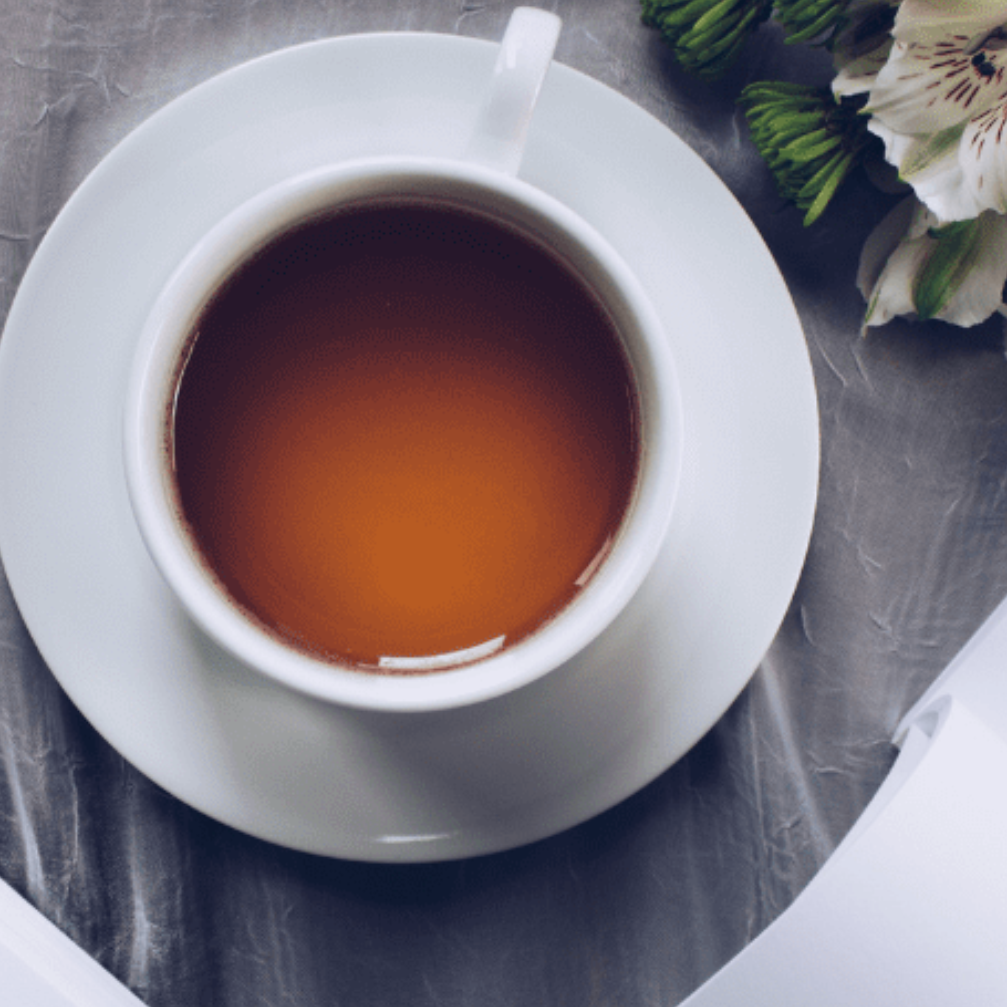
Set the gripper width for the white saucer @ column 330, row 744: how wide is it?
The breadth of the white saucer @ column 330, row 744 is about 15.5 cm.

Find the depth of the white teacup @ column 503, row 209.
Measured from the camera, the white teacup @ column 503, row 209 is 30.7 cm away.

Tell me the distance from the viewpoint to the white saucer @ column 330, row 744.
The white saucer @ column 330, row 744 sits 33.6 cm from the camera.

